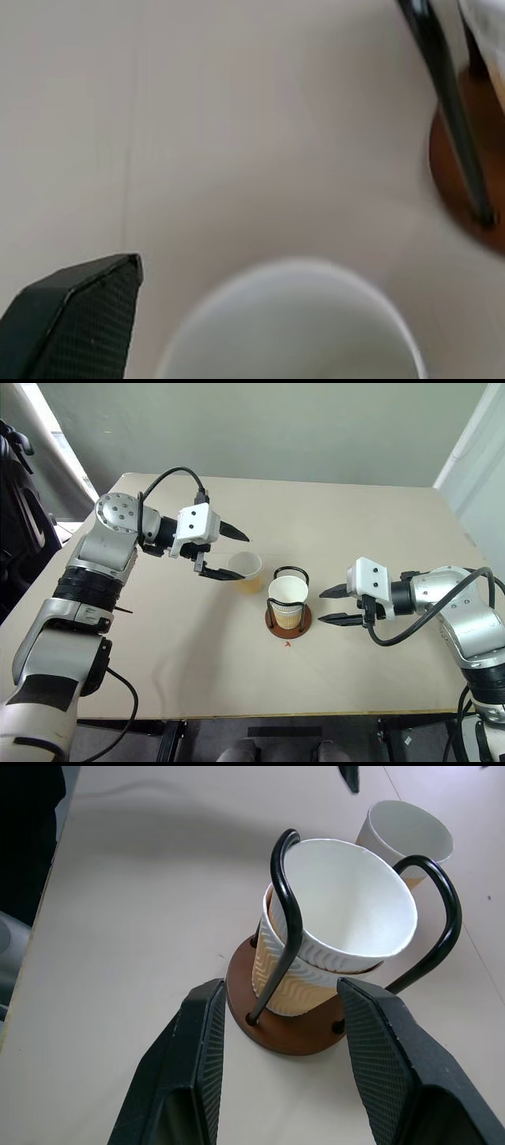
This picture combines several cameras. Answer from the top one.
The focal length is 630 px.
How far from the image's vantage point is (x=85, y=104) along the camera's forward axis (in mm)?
346

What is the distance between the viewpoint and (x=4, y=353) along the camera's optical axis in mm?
66

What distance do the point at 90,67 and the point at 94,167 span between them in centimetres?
6.6

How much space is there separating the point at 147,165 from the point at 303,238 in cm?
9.5

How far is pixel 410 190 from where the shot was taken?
0.24 meters

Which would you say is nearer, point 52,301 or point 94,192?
point 52,301

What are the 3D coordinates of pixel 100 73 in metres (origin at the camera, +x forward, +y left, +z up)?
(0.351, 0.083, 0.064)

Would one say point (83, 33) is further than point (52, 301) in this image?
Yes

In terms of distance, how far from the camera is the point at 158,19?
0.35 m

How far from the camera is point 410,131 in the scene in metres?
0.25

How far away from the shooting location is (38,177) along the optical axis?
34.1 cm

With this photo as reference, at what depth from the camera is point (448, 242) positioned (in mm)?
231

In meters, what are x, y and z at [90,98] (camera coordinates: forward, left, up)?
(0.346, 0.088, 0.049)

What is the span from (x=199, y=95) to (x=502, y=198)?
0.508 feet

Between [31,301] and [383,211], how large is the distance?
0.622ft

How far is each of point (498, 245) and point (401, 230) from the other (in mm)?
37

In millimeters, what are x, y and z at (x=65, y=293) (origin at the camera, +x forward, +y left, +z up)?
(75, 22, -13)

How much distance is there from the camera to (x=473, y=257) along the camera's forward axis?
22.6 cm

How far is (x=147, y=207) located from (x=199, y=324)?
136 millimetres

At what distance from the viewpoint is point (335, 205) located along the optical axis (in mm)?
257
